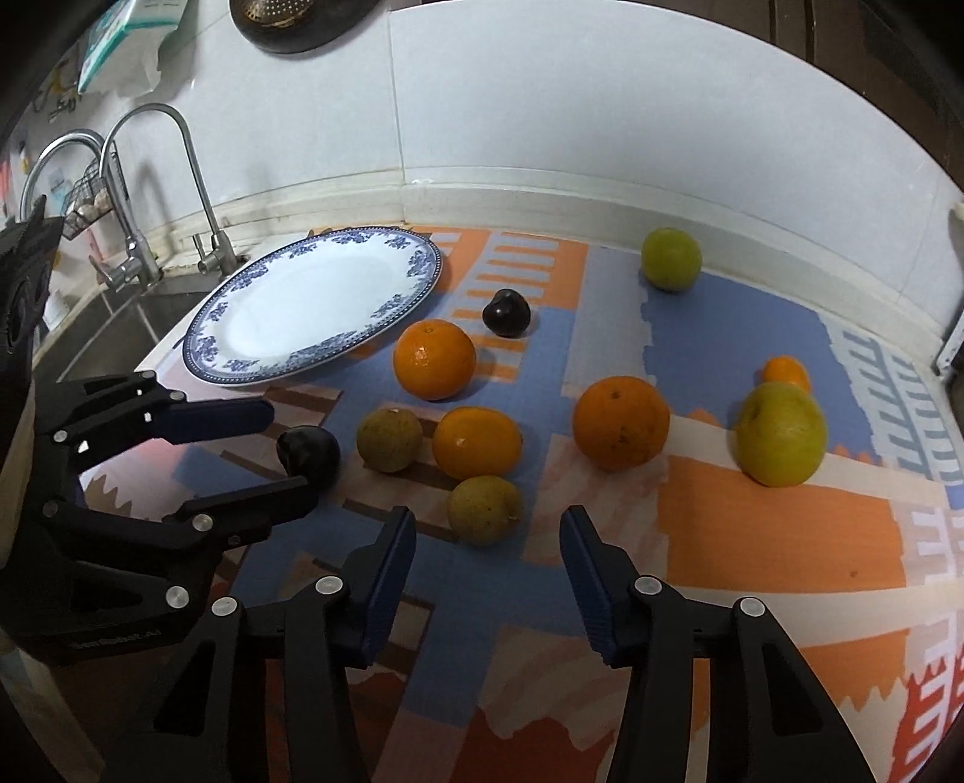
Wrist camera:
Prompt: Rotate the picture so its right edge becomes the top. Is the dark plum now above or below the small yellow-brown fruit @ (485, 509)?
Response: Below

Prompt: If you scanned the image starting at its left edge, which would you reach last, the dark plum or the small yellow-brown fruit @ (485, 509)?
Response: The small yellow-brown fruit

